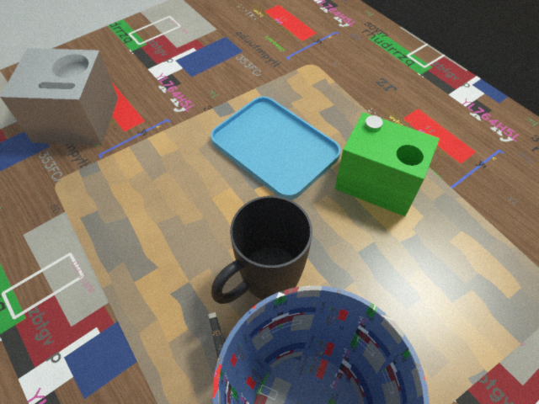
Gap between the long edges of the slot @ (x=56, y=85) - 0.4 inches
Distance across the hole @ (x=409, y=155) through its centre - 1.1 inches
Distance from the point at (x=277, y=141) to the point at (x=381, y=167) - 6.1 inches
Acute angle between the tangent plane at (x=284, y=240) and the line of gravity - 6 degrees
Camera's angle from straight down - 33 degrees
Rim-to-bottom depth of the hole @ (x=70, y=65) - 0.5 inches
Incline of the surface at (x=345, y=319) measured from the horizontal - 85 degrees
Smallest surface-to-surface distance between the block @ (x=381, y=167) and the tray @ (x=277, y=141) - 0.5 inches
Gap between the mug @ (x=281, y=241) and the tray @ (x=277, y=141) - 2.6 inches
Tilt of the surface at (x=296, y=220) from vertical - 2 degrees
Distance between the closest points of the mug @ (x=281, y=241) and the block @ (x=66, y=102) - 9.7 inches
